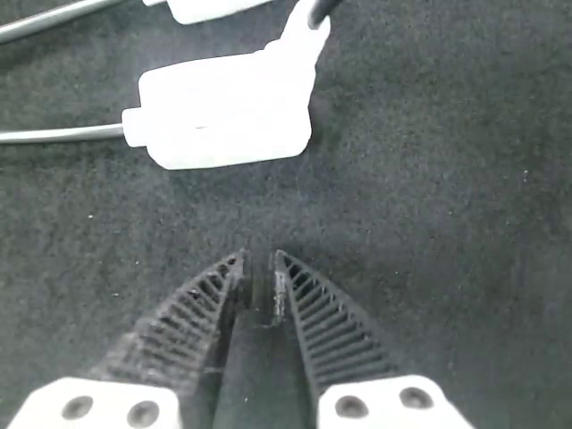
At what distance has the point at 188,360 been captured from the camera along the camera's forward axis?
85 millimetres

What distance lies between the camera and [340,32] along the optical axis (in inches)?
5.55

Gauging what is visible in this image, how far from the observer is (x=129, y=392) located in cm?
7.3

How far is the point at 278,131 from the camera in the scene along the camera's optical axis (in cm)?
11.9

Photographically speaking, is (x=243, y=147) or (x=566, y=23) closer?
(x=243, y=147)

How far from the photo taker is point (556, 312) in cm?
13.7

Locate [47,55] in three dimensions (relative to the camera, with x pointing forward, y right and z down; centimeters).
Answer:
(13.6, -7.8, -5.1)

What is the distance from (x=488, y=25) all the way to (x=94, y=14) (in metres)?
0.136

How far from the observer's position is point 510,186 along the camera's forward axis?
0.139 metres

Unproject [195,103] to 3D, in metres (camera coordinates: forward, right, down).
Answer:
(0.119, -0.025, -0.031)

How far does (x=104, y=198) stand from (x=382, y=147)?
94 mm

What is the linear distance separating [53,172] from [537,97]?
166 millimetres

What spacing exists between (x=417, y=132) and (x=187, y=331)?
9.9cm

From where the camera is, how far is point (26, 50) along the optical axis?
13.6 cm

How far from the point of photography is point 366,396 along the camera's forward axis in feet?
0.245

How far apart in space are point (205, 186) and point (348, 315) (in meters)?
0.065

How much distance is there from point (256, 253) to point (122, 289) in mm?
44

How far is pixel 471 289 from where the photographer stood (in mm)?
136

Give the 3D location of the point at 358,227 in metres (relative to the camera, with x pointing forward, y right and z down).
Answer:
(0.136, 0.026, 0.006)
